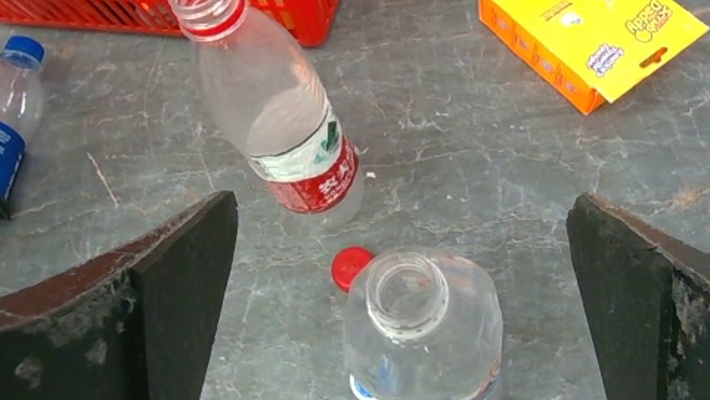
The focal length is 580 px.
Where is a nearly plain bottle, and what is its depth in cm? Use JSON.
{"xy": [262, 90], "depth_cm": 28.7}
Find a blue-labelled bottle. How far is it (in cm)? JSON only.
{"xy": [6, 95], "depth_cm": 51.1}
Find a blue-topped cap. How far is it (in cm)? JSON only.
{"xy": [22, 50], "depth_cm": 51.6}
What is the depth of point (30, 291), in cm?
8.8
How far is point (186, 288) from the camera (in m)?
0.116
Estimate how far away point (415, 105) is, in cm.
47.8
